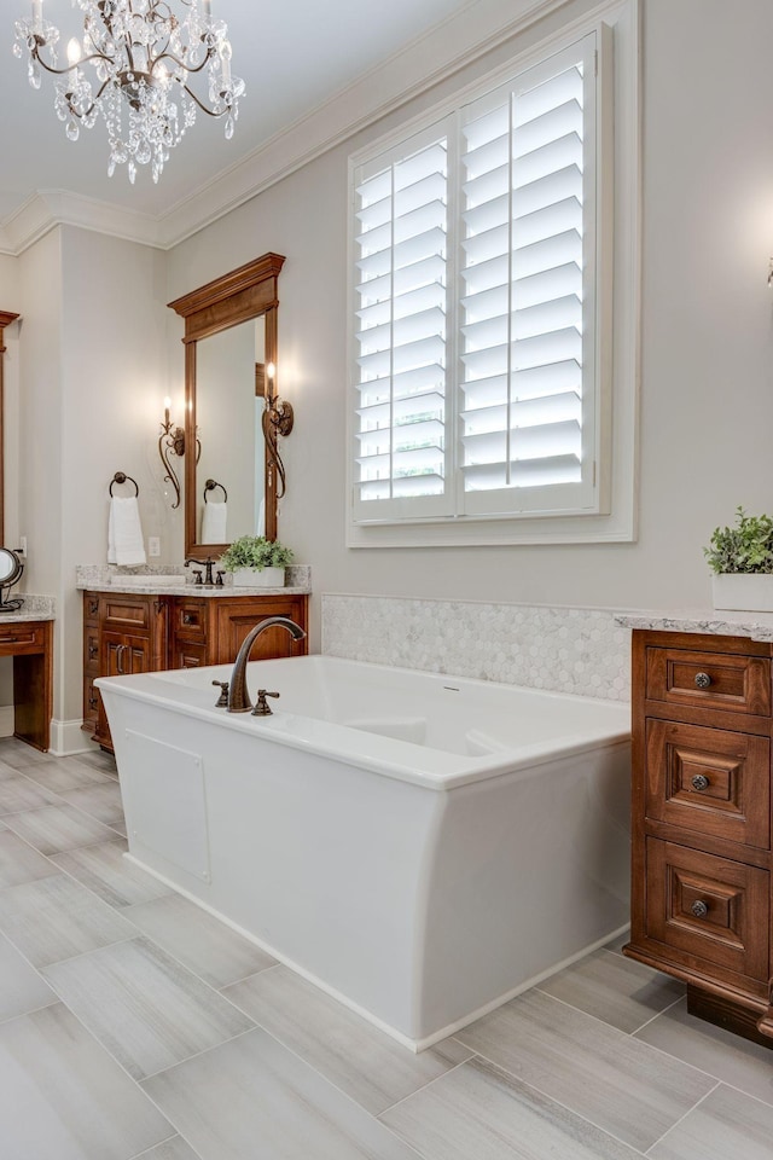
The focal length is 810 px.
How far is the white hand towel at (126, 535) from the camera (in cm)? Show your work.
Opposite edges: (126, 496), (126, 567)
True size ≈ 39.0 cm
Apparent size = 567 - 496 = 71 px
Depth = focal length · true size / apparent size = 810 · 39.0 / 71 = 444.9 cm
